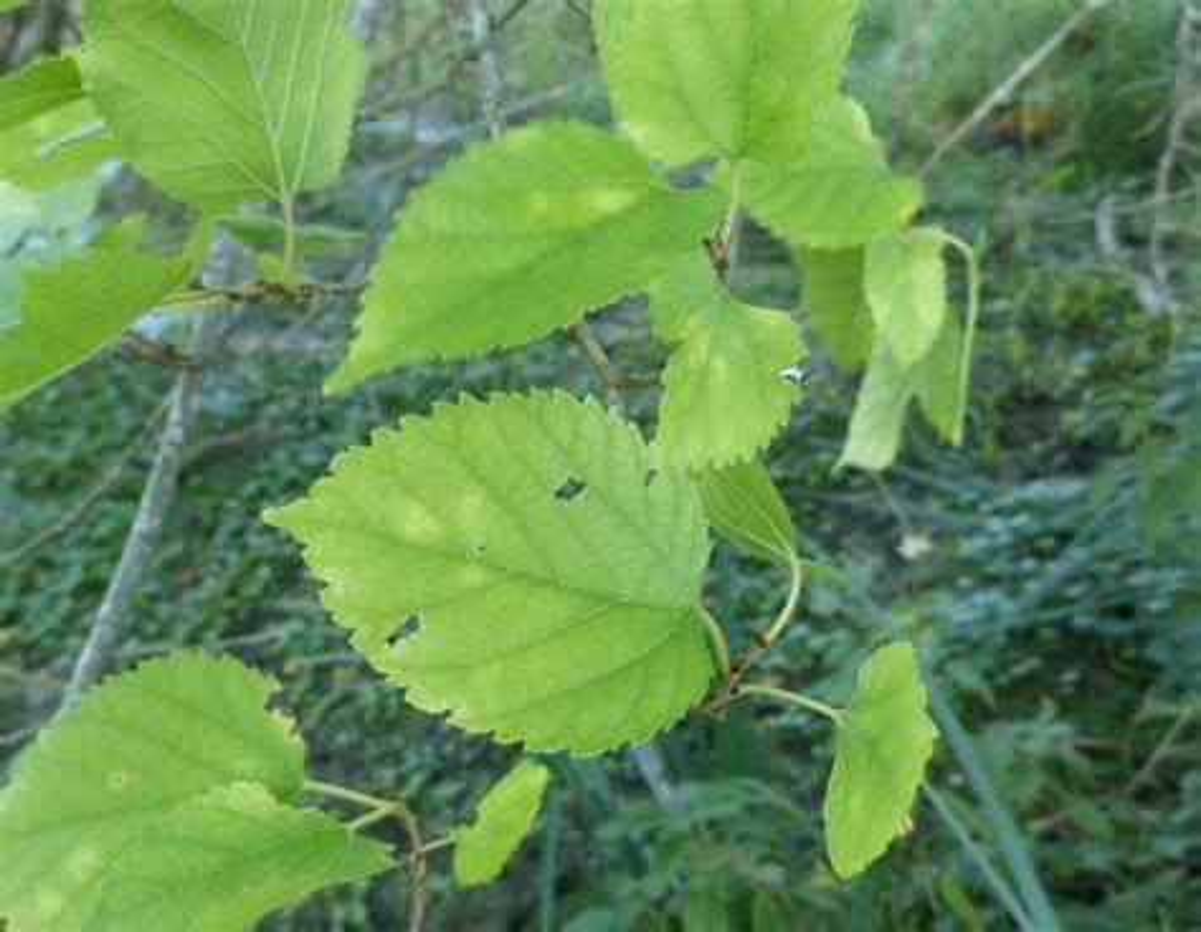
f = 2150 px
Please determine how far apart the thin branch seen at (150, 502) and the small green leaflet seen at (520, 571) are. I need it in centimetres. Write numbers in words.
Twenty-three centimetres

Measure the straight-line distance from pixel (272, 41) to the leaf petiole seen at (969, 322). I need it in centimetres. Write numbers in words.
Twenty-one centimetres

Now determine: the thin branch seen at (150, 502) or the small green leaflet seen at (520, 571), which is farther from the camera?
The thin branch

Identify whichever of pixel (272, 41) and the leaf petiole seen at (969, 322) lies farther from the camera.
The leaf petiole seen at (969, 322)

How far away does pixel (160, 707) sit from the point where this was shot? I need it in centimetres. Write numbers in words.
Fifty centimetres

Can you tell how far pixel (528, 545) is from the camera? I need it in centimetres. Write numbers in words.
Forty-two centimetres

